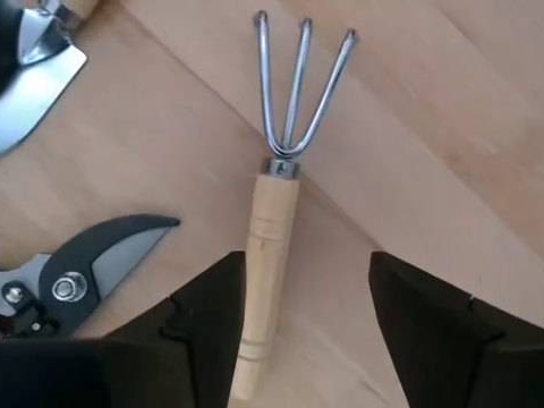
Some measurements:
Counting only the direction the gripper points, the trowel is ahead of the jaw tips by 5.9 centimeters.
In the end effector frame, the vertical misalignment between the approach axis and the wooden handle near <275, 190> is 1.4 centimeters up.
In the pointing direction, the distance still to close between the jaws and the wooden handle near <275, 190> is 3.6 centimeters.
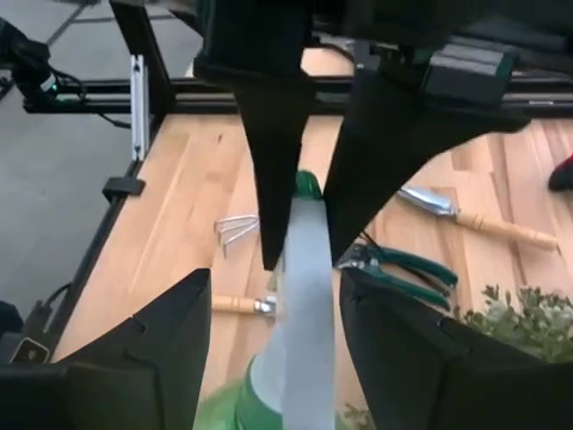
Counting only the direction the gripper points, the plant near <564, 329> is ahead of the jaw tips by 5.5 centimeters.
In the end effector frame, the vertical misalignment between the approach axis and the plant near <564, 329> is 5.7 centimeters down.
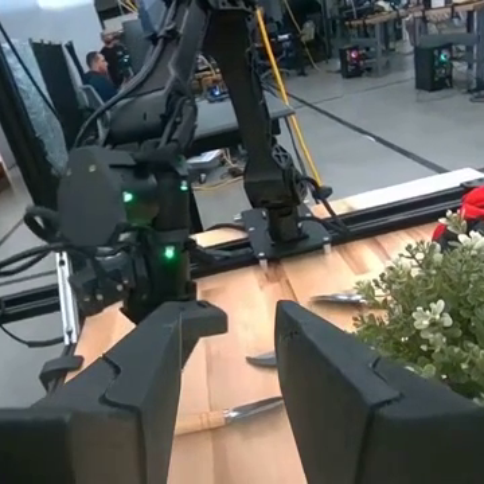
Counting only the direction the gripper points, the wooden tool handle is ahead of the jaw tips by 27.4 centimeters.
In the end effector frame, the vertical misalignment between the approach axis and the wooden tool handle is 28.7 centimeters down.
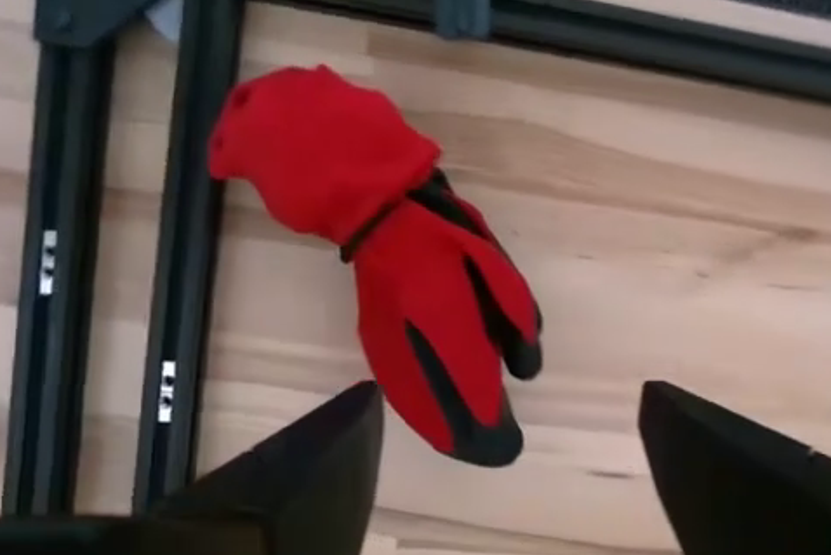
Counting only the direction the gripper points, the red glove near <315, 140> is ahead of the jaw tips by 11.8 centimeters.
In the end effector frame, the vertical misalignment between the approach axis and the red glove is 4.5 centimeters up.
